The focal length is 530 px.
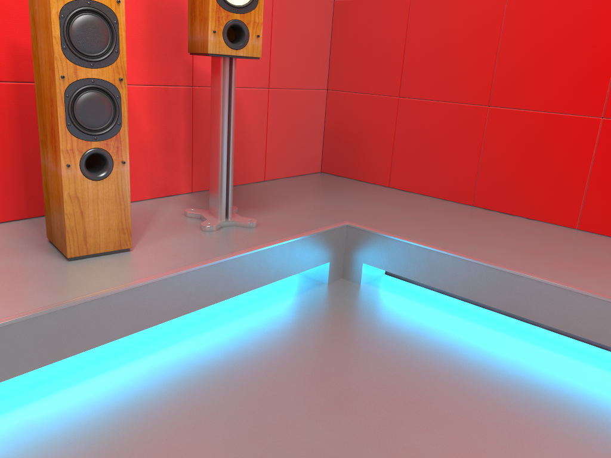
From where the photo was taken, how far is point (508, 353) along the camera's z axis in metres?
1.78

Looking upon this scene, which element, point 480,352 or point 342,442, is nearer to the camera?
point 342,442

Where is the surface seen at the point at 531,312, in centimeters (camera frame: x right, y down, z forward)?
(77, 28, 180)

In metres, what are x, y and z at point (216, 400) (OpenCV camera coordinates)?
(-0.24, 0.46, 1.42)

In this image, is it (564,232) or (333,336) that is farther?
(564,232)

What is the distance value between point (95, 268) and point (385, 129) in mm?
1864

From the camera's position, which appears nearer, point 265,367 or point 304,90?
point 265,367

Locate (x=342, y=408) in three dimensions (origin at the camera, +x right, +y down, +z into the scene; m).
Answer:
(0.10, 0.48, 1.42)

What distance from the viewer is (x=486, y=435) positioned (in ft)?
4.46

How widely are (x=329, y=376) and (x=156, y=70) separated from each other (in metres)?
1.49

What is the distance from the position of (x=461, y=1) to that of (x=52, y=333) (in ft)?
7.54

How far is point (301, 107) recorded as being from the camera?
9.93ft

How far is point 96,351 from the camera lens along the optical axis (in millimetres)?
1612

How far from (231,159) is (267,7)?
1060 mm

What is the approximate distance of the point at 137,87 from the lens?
2.22 meters

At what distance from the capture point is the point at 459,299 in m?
2.18

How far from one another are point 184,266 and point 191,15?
0.95 metres

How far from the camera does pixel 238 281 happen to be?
1817 millimetres

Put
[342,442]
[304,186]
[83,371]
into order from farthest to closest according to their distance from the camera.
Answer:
1. [304,186]
2. [83,371]
3. [342,442]

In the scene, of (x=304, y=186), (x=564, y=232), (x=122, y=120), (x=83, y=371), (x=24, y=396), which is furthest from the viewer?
(x=304, y=186)

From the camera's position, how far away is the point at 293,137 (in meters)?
3.04

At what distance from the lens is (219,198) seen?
2.07 m

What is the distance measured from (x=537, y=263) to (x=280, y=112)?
5.22 ft
